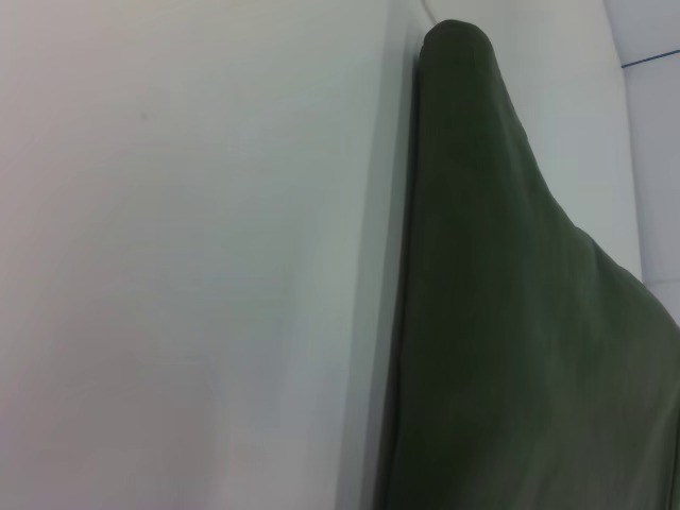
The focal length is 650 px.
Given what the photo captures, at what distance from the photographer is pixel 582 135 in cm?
62.8

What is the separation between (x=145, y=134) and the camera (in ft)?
0.47

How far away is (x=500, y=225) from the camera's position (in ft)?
0.75

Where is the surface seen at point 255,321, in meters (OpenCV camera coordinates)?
(-0.020, 0.016, 0.166)

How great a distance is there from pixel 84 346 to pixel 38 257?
0.02 m

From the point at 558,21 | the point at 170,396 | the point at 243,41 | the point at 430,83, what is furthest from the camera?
the point at 558,21

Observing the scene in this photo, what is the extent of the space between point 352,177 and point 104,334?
11.7 centimetres

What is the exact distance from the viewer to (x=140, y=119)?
0.14 metres

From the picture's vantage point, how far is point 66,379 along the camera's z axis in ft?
0.39

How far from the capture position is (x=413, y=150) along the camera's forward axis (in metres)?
0.27

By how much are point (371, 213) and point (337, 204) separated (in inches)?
0.94

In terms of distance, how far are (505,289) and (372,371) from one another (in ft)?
0.17

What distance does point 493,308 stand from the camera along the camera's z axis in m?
0.21

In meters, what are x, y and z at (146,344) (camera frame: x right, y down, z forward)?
(-0.039, 0.018, 0.134)

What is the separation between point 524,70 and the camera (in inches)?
18.12

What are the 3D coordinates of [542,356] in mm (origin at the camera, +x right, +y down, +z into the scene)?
(71, 33, 222)

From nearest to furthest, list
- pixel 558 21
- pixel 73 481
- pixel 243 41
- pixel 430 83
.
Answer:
pixel 73 481 < pixel 243 41 < pixel 430 83 < pixel 558 21

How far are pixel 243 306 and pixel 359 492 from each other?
7.4cm

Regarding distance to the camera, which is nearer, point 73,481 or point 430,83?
point 73,481

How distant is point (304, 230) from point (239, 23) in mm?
60

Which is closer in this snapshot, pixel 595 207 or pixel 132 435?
pixel 132 435

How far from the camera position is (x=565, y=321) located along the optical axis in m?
0.27

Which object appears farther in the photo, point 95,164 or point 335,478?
point 335,478
